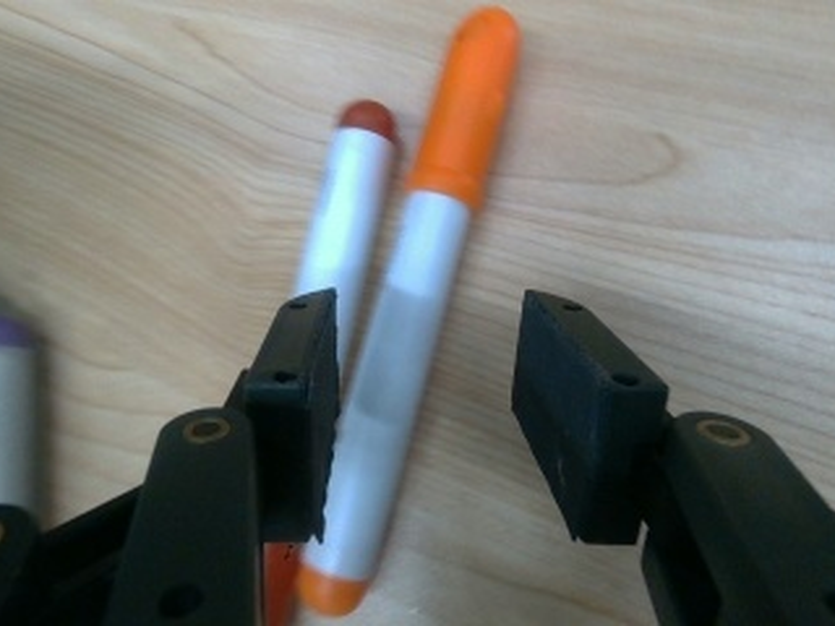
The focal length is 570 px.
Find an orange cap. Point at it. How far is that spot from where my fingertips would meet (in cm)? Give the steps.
Where the fingertips would meet: pixel (416, 345), depth ≈ 11.2 cm
Orange cap: pixel (478, 71), depth ≈ 12.3 cm
Forward = object depth - fingertip depth = 12.3 - 11.2 = 1.1 cm
Right of the fingertips ≈ 1.4 cm
Down from the fingertips ≈ -5.9 cm
Straight-line distance = √(forward² + right² + down²) = √(1.1² + 1.4² + (-5.9)²) = 6.2 cm
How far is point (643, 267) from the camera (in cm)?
12.2
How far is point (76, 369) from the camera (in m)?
0.15
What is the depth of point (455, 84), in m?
0.12
